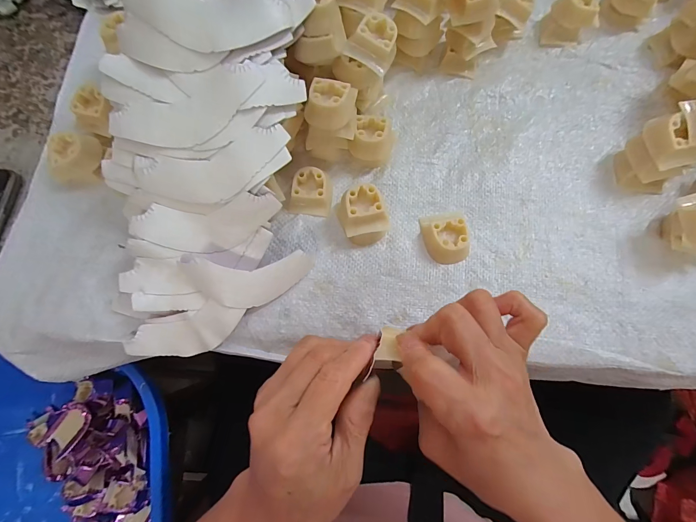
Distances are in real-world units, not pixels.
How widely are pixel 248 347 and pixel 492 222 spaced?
0.242 meters

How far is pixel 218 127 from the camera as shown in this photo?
233mm

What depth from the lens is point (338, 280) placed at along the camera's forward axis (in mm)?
279

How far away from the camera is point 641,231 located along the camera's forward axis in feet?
0.941

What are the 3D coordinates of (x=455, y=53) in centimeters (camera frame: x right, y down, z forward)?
(10.9, -21.0, 32.6)

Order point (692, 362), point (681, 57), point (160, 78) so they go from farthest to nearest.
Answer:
1. point (681, 57)
2. point (692, 362)
3. point (160, 78)

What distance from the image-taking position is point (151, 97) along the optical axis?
23.2 centimetres

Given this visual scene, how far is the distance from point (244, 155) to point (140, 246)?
109mm

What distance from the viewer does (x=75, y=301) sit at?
0.880 ft

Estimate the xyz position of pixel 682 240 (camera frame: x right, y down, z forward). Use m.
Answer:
(0.267, -0.016, 0.257)

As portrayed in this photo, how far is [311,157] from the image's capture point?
1.009ft

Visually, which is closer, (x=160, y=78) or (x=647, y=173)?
(x=160, y=78)

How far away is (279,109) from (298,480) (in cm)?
23.4

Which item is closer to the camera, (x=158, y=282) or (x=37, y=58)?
(x=158, y=282)

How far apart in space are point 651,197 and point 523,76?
0.552ft

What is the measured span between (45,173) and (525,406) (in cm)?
43.0

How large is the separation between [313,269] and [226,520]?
17.7 cm

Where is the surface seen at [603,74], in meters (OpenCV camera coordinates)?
(0.264, -0.192, 0.331)

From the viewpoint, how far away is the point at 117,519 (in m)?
0.426

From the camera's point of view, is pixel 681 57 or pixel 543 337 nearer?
pixel 543 337

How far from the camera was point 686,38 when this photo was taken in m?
0.318

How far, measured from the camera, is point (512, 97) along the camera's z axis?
0.326m

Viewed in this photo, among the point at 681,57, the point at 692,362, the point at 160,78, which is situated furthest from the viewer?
the point at 681,57
